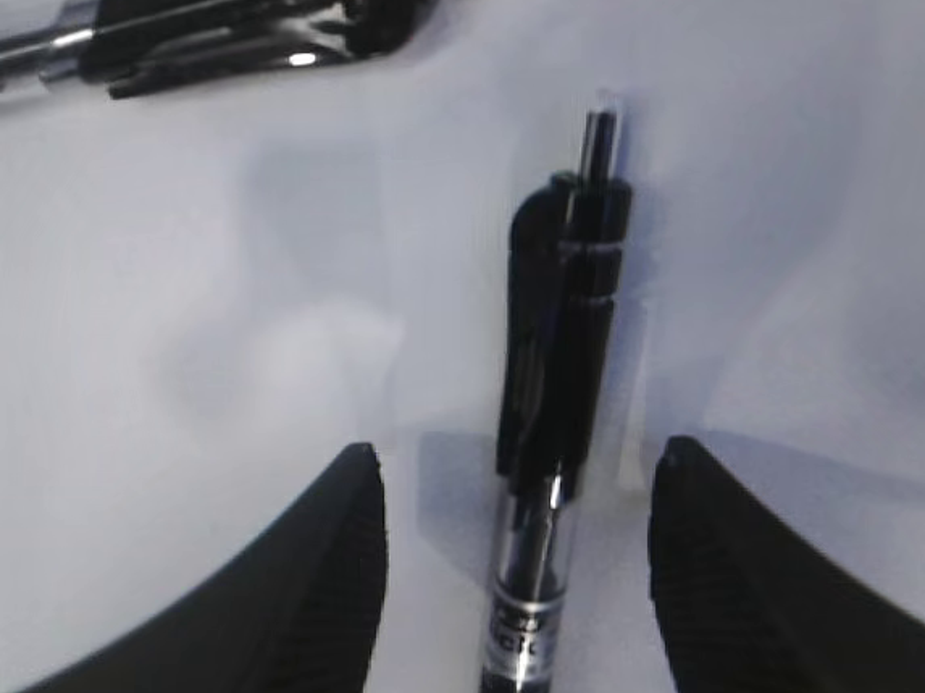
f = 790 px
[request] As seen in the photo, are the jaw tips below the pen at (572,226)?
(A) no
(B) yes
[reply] (B)
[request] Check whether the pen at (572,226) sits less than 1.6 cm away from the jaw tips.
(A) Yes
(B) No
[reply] (B)
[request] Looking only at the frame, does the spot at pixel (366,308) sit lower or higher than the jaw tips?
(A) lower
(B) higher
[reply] (B)
